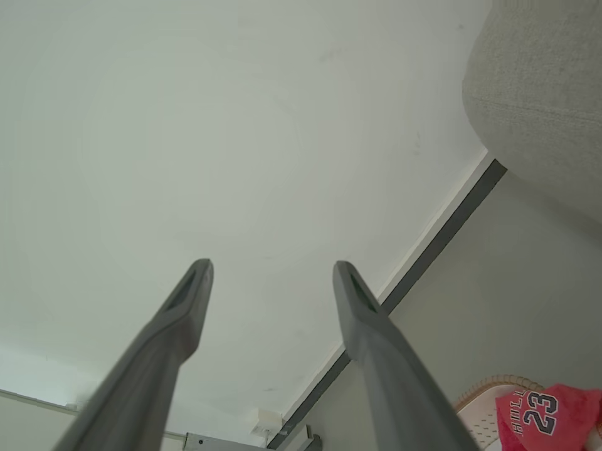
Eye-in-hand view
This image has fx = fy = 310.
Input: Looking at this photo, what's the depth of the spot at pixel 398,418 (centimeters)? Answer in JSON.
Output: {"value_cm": 6}
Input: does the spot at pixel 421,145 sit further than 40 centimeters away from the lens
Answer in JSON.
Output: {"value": true}
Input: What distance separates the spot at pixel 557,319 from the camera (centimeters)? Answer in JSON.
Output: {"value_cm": 47}
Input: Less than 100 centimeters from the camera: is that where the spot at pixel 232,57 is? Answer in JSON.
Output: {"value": true}
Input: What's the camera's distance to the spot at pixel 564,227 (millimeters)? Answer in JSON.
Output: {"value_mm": 517}
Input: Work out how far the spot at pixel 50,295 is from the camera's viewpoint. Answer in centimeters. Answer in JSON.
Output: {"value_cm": 72}
